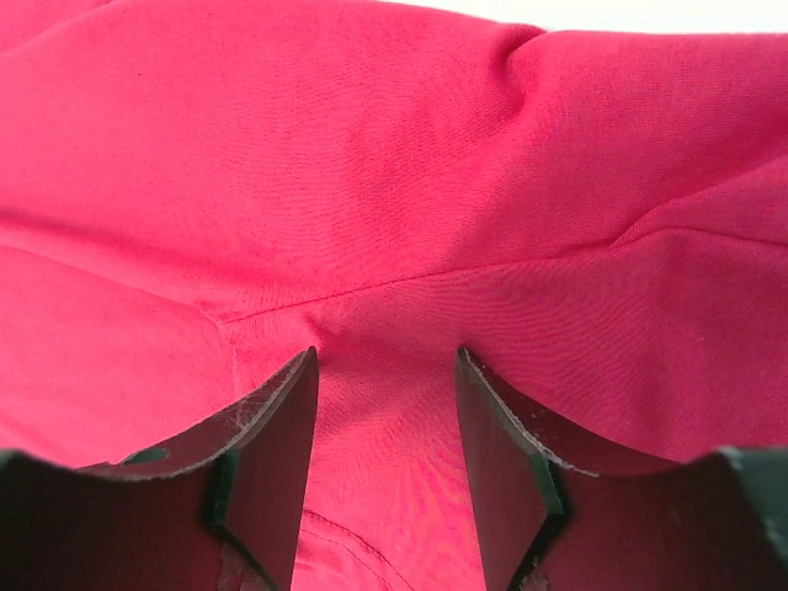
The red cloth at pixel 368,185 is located 0.06 m from the end effector's fingertips.
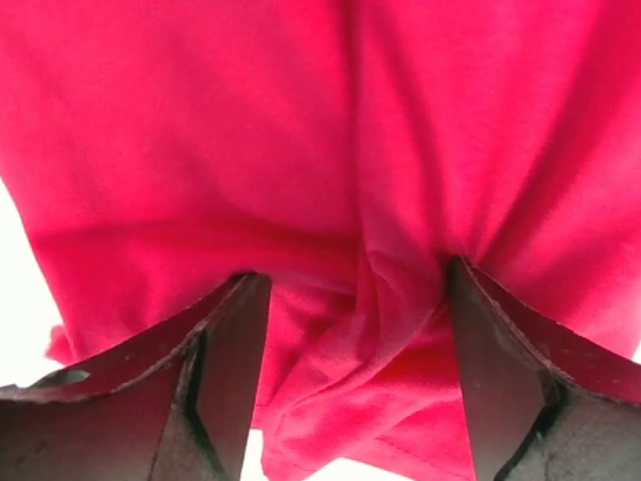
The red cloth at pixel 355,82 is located 0.06 m from the end effector's fingertips.
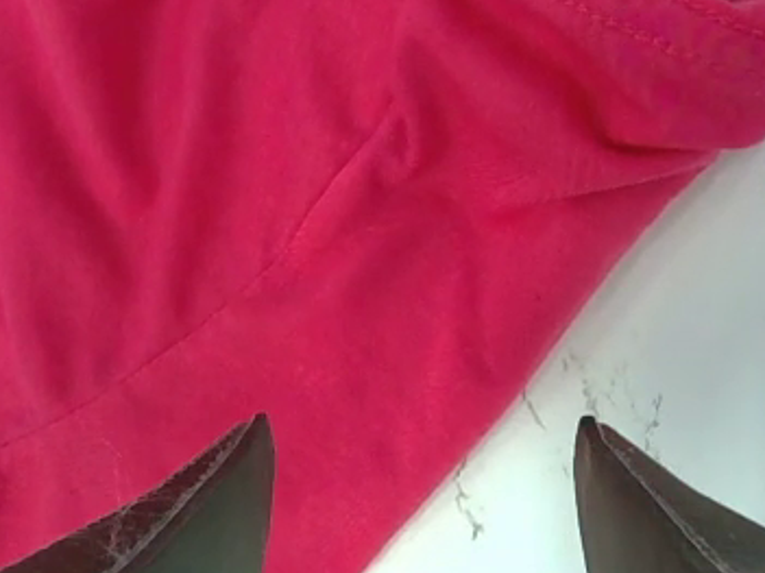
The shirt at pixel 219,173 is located 0.10 m from the end effector's fingertips.
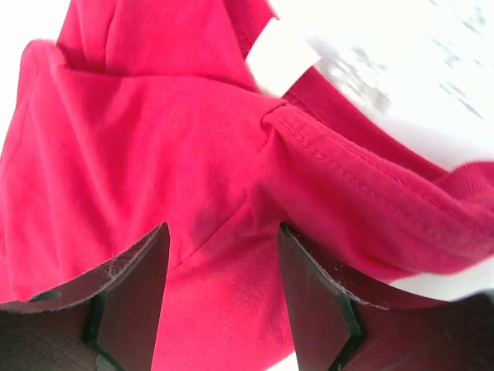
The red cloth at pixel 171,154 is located 0.05 m from the end effector's fingertips.
